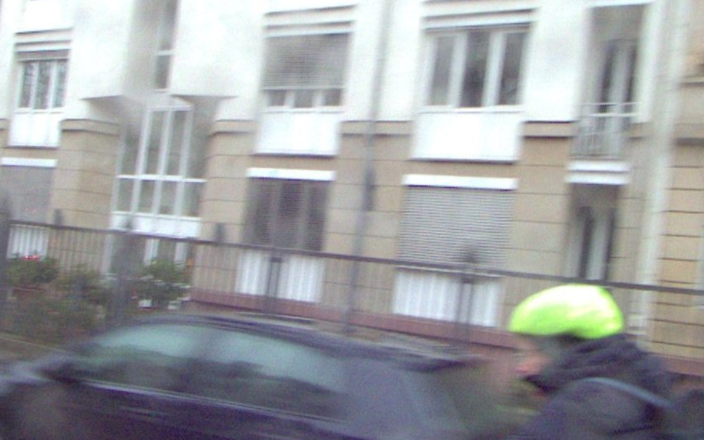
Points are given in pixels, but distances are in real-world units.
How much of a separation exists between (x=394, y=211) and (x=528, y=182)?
8.63 feet

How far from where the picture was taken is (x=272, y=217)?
17647mm

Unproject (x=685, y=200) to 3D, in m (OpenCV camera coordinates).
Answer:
(5.38, -0.29, 13.66)

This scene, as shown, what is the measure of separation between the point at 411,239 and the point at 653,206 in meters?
4.37

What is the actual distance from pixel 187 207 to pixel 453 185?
8202 mm

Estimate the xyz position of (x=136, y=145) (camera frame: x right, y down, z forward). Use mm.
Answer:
(-5757, -1888, 22026)

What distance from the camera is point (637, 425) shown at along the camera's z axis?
188cm

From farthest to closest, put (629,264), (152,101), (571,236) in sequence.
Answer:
(152,101) > (571,236) > (629,264)

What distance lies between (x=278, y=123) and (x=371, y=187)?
9.38ft

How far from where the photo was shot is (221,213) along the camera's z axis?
1810 cm

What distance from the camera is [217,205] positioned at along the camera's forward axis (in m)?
18.2

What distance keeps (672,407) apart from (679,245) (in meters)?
12.5

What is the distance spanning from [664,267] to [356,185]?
5.97 metres

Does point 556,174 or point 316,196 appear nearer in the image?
point 556,174

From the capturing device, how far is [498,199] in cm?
1520

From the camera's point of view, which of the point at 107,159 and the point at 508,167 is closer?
the point at 508,167

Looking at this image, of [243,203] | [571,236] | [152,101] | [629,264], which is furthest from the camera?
[152,101]

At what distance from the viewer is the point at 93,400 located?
4.60 metres

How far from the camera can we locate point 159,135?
2182 centimetres

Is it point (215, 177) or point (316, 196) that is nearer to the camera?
point (215, 177)

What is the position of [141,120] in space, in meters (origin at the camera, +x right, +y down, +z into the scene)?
(-5.66, -2.56, 22.11)

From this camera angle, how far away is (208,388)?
15.2ft

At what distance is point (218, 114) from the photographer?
18.7 metres
